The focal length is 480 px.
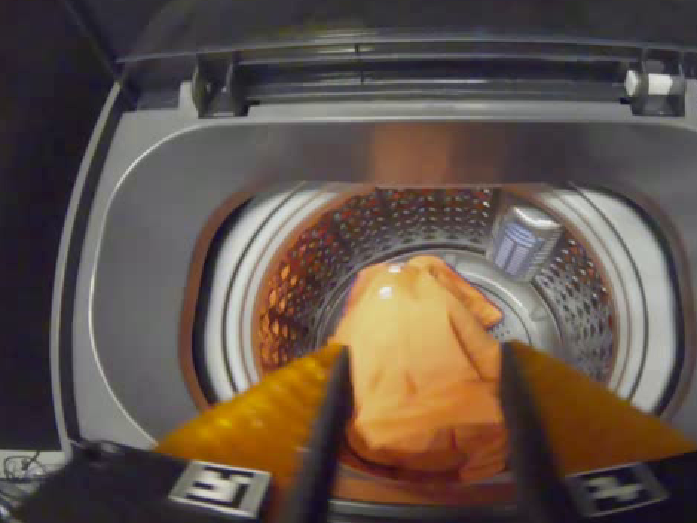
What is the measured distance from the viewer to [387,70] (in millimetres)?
248

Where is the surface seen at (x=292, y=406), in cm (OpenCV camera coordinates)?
(-1.5, 4.2, 11.5)

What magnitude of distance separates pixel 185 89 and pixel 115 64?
58 mm

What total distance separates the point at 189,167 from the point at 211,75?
6.5 centimetres

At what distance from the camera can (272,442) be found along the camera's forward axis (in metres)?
0.10

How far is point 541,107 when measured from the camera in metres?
0.23

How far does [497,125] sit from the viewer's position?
0.23 m

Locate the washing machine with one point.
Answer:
(437,156)

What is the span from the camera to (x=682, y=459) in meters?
0.06

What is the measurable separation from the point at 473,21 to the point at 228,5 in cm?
12.9

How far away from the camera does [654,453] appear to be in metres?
0.07

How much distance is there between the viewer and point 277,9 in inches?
8.27

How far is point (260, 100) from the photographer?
0.27m

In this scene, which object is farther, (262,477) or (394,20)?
(394,20)

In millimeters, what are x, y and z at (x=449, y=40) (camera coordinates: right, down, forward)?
(50, -131, 221)

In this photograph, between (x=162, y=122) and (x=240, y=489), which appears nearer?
(x=240, y=489)

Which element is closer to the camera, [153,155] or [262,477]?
[262,477]

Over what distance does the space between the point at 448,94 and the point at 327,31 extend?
0.258 ft
